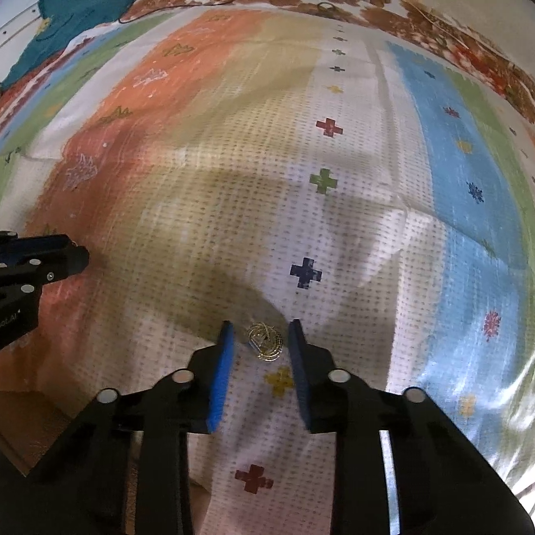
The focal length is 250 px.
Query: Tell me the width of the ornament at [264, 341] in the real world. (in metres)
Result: Approximately 0.015m.
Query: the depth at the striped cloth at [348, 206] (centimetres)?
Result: Close to 13.9cm.
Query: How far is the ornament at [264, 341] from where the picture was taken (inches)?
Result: Depth: 4.7in.
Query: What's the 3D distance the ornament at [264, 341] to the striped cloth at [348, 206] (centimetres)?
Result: That's roughly 8.9cm.
